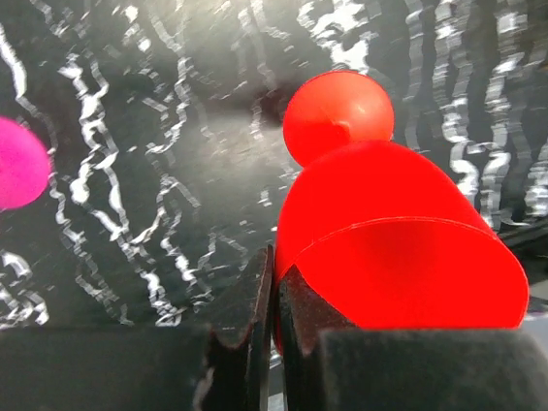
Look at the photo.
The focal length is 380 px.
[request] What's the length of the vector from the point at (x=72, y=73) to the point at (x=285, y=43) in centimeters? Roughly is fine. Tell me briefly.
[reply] roughly 17 cm
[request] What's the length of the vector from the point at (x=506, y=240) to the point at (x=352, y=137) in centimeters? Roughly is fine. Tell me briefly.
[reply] roughly 34 cm
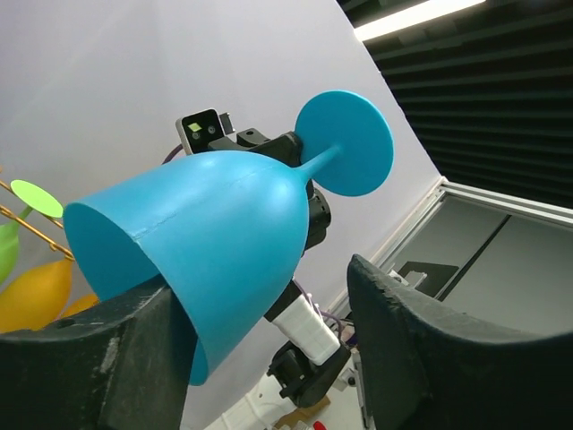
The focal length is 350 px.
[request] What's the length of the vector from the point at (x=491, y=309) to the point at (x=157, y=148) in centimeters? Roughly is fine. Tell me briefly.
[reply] roughly 287 cm
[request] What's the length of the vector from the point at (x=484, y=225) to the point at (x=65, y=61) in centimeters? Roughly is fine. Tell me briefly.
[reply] roughly 350 cm
